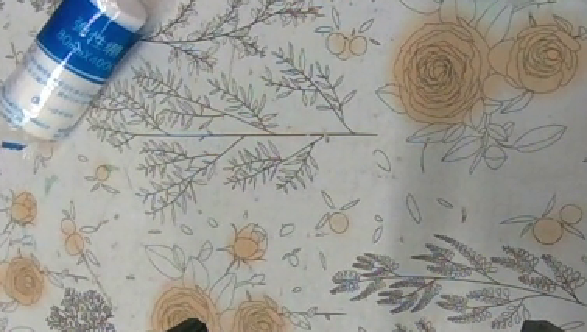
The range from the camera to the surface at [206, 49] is 0.328 meters.
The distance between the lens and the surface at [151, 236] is 0.342 meters.
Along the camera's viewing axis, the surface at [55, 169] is 0.370 meters out.
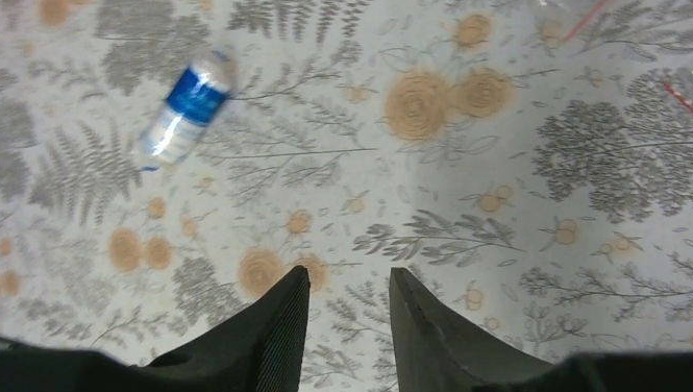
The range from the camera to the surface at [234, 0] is 0.350 meters.
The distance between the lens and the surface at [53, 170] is 0.439 meters.
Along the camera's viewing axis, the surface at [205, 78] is 0.328 meters out.
